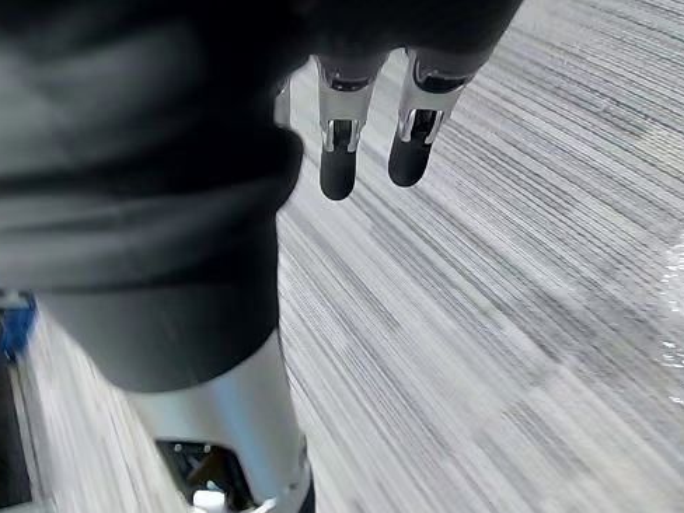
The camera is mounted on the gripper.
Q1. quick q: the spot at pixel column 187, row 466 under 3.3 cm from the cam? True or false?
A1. false

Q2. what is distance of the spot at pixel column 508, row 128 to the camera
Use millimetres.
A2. about 627 mm

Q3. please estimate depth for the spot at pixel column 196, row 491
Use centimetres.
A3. about 6.9 cm

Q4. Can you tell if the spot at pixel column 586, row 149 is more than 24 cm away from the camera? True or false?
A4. true

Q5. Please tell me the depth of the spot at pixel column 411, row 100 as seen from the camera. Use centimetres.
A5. about 11.5 cm

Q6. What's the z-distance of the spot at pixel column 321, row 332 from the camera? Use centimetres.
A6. about 81.8 cm

